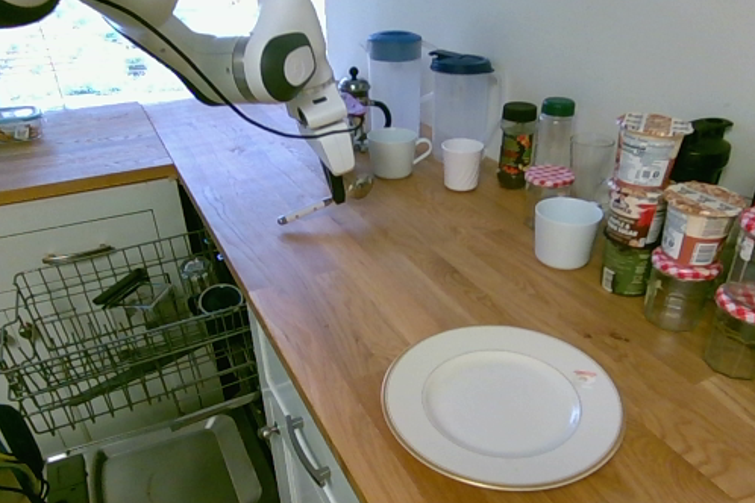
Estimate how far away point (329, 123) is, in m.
0.876
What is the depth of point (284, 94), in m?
0.804
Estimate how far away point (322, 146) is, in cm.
88.1
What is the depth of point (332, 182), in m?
1.008
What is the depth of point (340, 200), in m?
1.041
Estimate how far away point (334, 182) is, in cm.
101.0
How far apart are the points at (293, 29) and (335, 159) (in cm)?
18.6
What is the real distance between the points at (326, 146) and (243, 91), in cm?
14.0
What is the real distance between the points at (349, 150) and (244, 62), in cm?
19.4
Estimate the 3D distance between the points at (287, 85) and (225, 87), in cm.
8.9
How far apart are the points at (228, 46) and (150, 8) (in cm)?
19.2
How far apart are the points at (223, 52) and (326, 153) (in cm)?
19.3
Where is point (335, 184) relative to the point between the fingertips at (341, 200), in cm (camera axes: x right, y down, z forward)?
-0.6, -2.2, -3.9
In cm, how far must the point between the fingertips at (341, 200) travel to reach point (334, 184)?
4.7
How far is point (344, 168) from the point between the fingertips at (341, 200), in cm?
14.6
